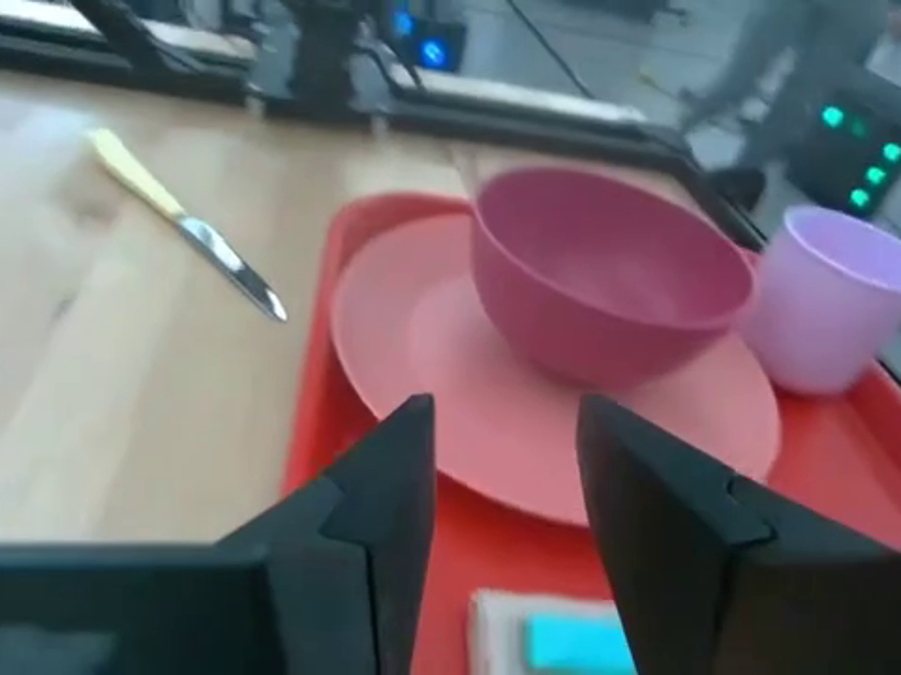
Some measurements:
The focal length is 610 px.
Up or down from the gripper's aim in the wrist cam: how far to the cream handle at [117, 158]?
2.3 cm up
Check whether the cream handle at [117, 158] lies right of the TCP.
Nope
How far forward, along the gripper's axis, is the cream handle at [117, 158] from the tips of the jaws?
32.3 cm
